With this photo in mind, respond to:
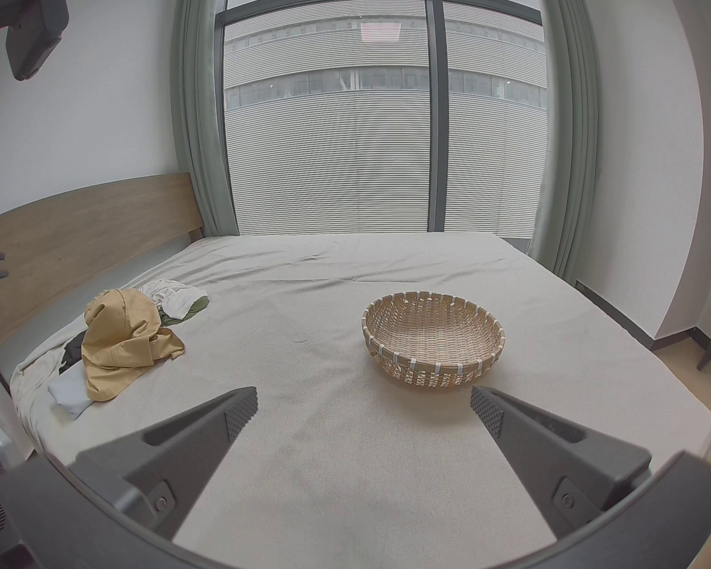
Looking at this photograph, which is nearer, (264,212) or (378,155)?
(378,155)

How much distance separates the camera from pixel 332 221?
149.0 centimetres

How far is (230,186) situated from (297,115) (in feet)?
2.134

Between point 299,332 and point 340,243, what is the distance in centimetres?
71.1

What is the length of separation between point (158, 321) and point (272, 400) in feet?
1.334

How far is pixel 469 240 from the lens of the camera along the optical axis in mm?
1177

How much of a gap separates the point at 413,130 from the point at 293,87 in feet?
2.651

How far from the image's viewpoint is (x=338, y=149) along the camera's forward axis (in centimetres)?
129.9

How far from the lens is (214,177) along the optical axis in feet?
4.133

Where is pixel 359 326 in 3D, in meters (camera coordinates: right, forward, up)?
(0.009, 0.560, -0.101)

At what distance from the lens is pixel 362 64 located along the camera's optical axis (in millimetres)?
1057

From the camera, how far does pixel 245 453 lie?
287 mm

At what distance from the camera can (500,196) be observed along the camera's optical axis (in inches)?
48.59

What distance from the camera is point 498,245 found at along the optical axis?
106.9 centimetres

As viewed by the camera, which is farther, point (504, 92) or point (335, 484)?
point (504, 92)

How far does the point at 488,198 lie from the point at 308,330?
4.373 ft

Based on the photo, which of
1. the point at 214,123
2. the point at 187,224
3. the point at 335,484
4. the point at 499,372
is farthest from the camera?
the point at 187,224

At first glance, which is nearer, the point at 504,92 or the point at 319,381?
the point at 319,381

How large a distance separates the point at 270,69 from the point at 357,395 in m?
1.802

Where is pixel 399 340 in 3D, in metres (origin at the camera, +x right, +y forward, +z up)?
(0.098, 0.507, -0.124)

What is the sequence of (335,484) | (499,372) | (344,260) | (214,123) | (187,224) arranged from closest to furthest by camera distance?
(335,484) < (499,372) < (344,260) < (214,123) < (187,224)

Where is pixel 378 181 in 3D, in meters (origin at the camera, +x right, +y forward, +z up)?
(0.144, 1.371, 0.647)

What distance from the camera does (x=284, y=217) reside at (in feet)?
4.898
